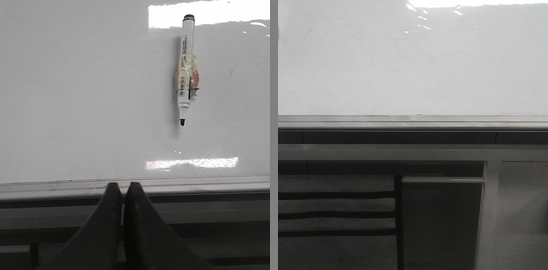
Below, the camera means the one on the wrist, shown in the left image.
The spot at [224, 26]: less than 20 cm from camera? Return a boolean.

false

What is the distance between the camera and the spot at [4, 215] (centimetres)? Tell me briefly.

Roughly 31.0 cm from the viewpoint.

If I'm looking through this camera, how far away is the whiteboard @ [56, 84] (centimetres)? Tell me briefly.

It's about 34.4 cm away.

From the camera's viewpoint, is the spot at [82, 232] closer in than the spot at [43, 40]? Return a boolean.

true

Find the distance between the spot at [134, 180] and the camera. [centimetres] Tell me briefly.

About 32.8 cm.

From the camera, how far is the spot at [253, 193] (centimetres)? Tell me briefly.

It's 33.0 cm away.

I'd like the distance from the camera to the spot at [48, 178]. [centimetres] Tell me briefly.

The depth is 32.1 cm.

